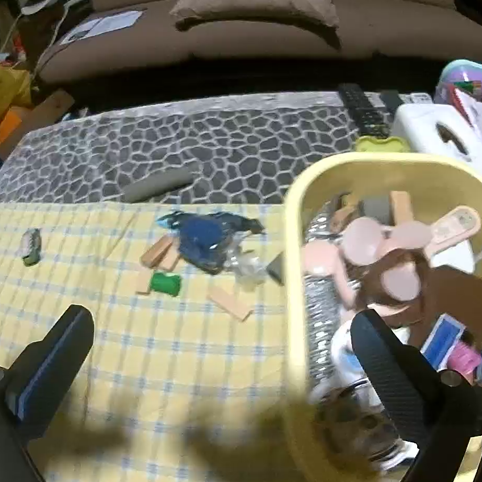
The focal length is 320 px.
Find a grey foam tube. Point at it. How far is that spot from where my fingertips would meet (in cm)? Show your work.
Where the fingertips would meet: at (224, 305), depth ≈ 12.9 cm
Grey foam tube: at (173, 179), depth ≈ 45.3 cm
Ahead = object depth - fingertip depth = 45.3 - 12.9 = 32.4 cm
Right of the fingertips ≈ -7.0 cm
Down from the fingertips ≈ -9.0 cm
Distance = √(ahead² + right² + down²) = √(32.4² + (-7.0)² + (-9.0)²) = 34.3 cm
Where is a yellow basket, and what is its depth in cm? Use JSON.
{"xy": [437, 183], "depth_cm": 24.9}
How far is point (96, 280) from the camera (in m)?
0.382
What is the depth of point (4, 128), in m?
0.973
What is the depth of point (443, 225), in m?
0.229
